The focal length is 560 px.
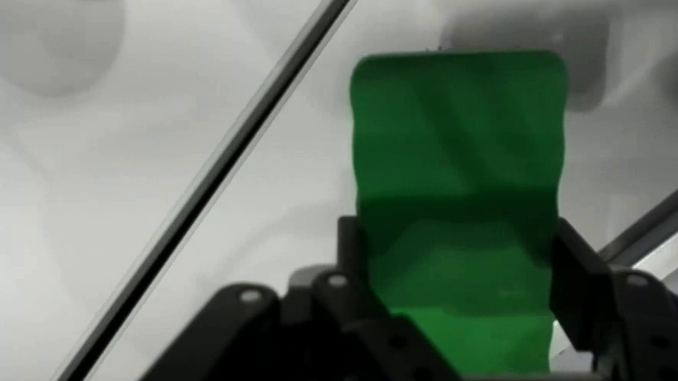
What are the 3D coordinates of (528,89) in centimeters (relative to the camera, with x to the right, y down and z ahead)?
(5.0, -2.7, 14.7)

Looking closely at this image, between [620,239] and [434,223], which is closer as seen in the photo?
[434,223]

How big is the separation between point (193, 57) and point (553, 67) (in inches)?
6.49

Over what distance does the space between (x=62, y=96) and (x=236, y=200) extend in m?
0.099

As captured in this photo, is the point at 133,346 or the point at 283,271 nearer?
the point at 283,271

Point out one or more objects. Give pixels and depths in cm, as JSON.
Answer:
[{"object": "green eraser", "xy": [457, 141], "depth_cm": 15.3}]

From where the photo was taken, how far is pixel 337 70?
24.0 cm

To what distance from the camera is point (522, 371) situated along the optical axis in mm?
169

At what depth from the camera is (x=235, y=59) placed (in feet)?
0.817

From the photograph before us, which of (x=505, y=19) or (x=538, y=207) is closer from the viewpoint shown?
(x=538, y=207)

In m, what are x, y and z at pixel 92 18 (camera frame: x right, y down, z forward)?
(-0.113, -0.079, 0.259)

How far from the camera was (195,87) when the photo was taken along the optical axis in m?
0.258

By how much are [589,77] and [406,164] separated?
106mm

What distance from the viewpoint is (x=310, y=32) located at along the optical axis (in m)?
0.238

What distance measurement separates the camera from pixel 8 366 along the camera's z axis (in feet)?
1.141

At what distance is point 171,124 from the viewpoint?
26.7 centimetres

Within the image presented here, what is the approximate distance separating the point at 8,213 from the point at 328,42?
20.4 centimetres

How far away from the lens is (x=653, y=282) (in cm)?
12.4
